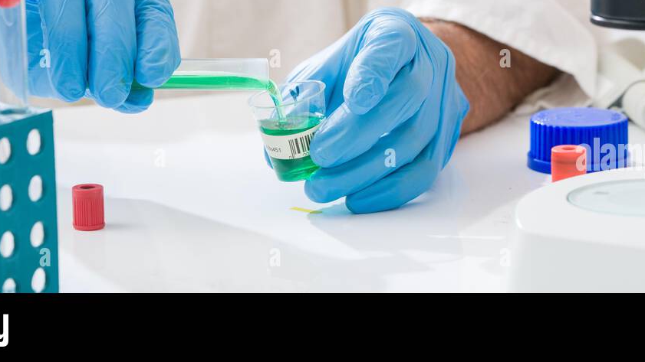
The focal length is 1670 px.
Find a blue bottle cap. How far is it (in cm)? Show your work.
Position in the image: (579, 134)
Edge pixels: (530, 136), (626, 137)
Span in pixels = √((626 - 530)² + (137 - 136)²) = 96 px
Actual span ≈ 5.3 cm
Depth = focal length × actual span / span in pixels = 1670 × 5.3 / 96 = 92.2 cm
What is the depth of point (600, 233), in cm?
71.4
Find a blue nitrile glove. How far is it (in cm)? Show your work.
Position in the image: (383, 112)
Edge pixels: (363, 212), (403, 11)
Span in pixels = √((403 - 363)² + (212 - 11)²) = 205 px
Actual span ≈ 11.0 cm
Depth = focal length × actual span / span in pixels = 1670 × 11.0 / 205 = 89.6 cm
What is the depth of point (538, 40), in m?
1.06
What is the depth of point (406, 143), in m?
0.90
